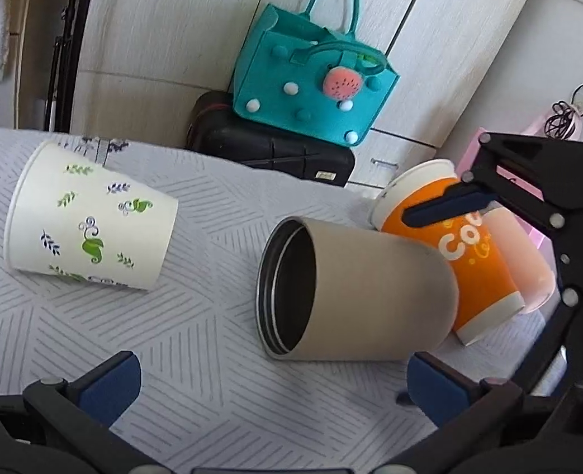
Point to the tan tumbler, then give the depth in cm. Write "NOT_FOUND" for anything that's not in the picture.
column 354, row 293, 19.8cm
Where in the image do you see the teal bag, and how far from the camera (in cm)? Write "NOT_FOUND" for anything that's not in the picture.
column 314, row 75, 73.7cm
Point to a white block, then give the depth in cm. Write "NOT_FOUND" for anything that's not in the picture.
NOT_FOUND
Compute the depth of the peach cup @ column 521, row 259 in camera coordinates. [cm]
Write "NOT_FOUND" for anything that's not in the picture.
35.7
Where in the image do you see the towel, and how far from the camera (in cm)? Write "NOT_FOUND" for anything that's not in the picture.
NOT_FOUND
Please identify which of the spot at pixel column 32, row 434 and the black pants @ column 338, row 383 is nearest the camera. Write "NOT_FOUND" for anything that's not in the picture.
NOT_FOUND
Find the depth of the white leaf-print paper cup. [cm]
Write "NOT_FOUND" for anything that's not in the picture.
17.5
